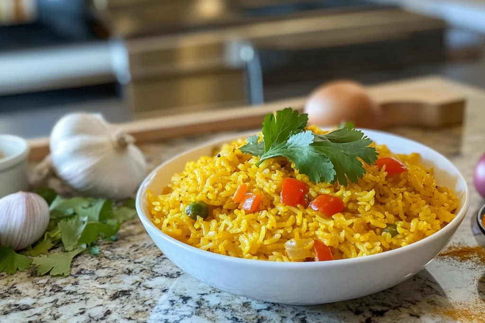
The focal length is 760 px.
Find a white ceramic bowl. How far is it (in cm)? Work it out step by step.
Pixel: (306, 273)
Edge pixels: (165, 253), (451, 236)
Span in pixels = √((451 − 165)² + (253 − 236)²) = 287 px
True span ≈ 16.9 cm
Depth = focal length × true span / span in pixels = 760 × 16.9 / 287 = 44.8 cm
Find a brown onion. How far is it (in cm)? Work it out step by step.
Pixel: (342, 105)
Edge pixels: (306, 101), (380, 109)
Span in pixels = √((380 − 306)² + (109 − 101)²) = 74 px
True span ≈ 7.0 cm
Depth = focal length × true span / span in pixels = 760 × 7.0 / 74 = 71.9 cm
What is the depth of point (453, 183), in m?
0.527
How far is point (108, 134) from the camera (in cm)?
62.2
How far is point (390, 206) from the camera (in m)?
0.479
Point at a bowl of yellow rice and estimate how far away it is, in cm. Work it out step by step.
Pixel: (274, 226)
Edge pixels: (143, 222), (463, 217)
Span in pixels = √((463 − 143)² + (222 − 217)²) = 320 px
True span ≈ 20.0 cm
Depth = focal length × true span / span in pixels = 760 × 20.0 / 320 = 47.5 cm
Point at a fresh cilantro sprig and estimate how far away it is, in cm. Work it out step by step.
Pixel: (312, 148)
Edge pixels: (248, 137), (372, 162)
Span in pixels = √((372 − 248)² + (162 − 137)²) = 126 px
True span ≈ 8.2 cm
Depth = focal length × true span / span in pixels = 760 × 8.2 / 126 = 49.5 cm
